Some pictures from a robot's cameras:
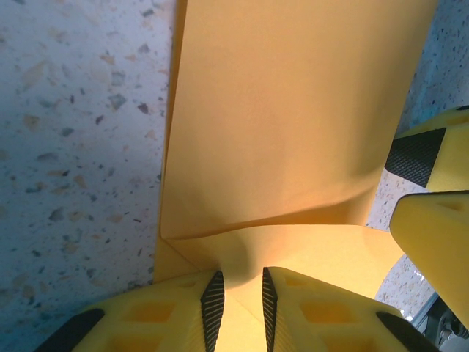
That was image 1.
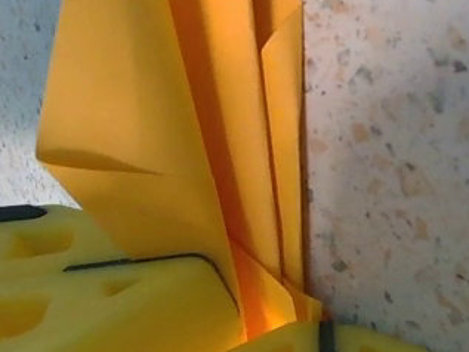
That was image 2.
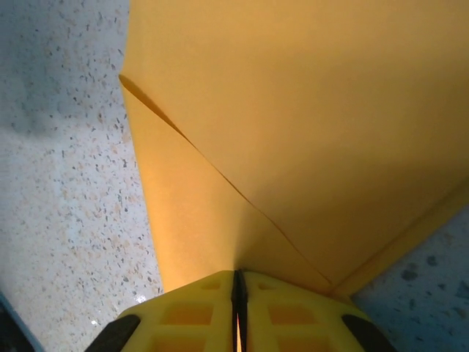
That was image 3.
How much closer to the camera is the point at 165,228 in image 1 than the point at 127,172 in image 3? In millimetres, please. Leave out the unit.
48
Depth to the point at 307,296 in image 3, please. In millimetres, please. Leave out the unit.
71
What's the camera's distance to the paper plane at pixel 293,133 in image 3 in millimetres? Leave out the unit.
74
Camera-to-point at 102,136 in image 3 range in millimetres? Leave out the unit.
130
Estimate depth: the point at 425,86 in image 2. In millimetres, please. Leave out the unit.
64
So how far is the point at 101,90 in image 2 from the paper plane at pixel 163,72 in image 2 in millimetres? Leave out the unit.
9
